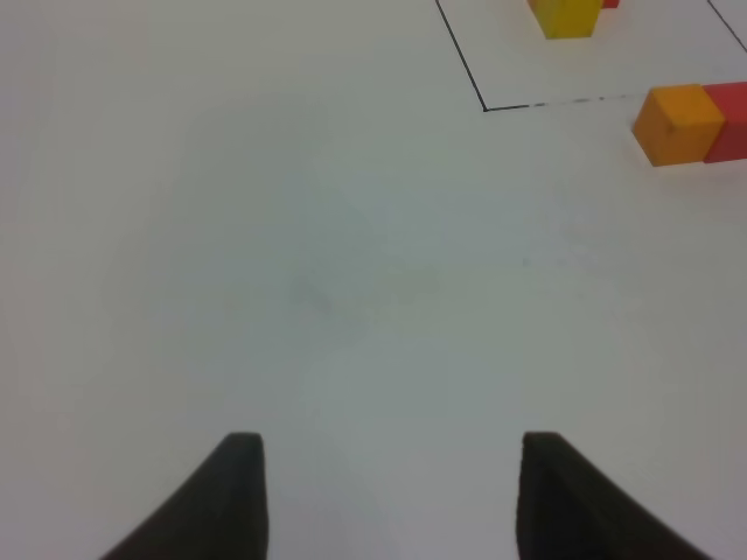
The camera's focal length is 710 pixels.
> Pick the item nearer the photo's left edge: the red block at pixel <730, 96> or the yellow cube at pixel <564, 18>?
The yellow cube
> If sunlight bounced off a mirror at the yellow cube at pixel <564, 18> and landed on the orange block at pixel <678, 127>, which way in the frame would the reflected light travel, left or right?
Right
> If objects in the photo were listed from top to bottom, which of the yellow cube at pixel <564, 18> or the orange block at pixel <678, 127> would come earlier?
The yellow cube
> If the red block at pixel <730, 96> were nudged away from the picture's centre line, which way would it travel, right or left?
Right
